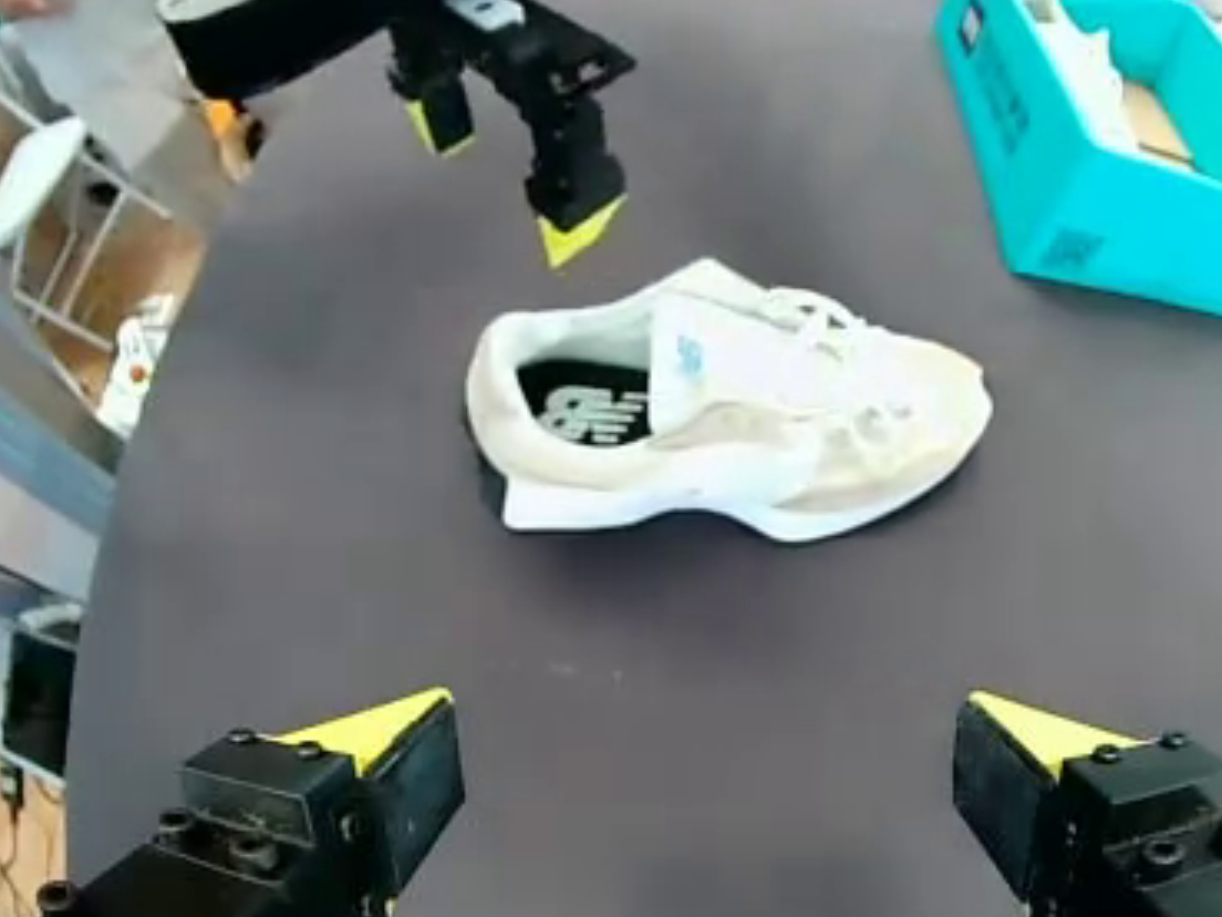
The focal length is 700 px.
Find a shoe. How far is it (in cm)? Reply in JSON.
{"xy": [725, 397], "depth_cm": 30.9}
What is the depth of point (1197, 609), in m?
0.391
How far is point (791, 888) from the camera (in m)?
0.312
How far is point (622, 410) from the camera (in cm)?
37.1
